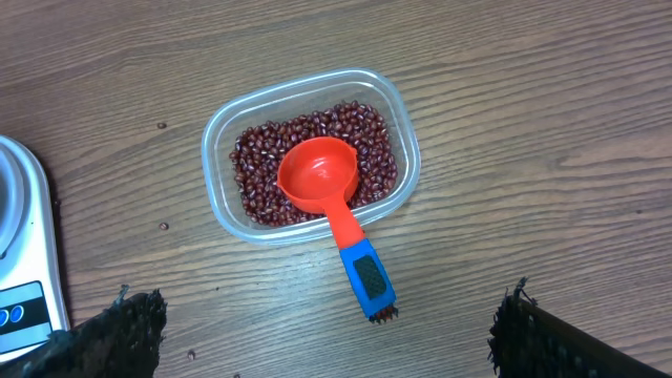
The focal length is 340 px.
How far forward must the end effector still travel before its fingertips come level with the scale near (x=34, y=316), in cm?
About 15.5 cm.
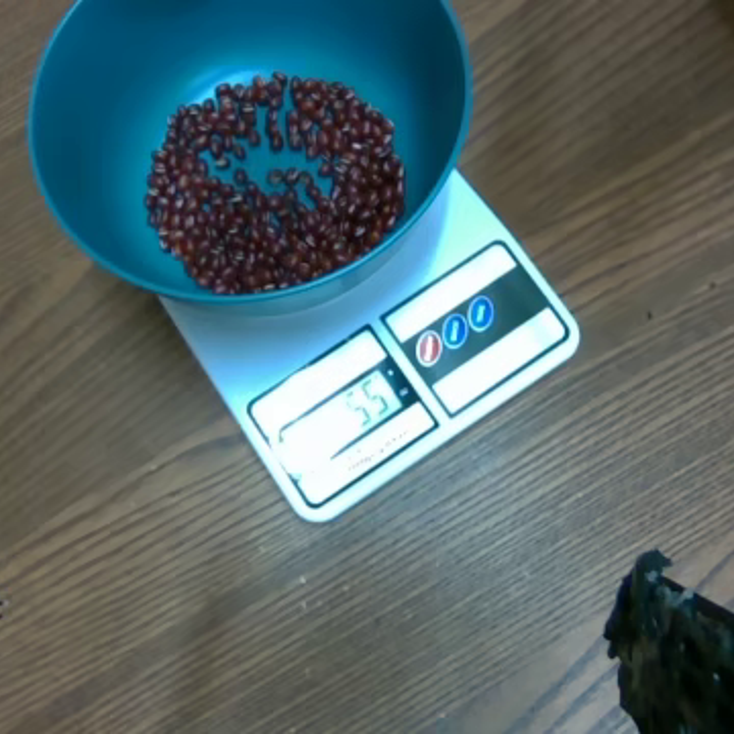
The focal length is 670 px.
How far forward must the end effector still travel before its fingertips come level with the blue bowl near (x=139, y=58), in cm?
About 25.1 cm.
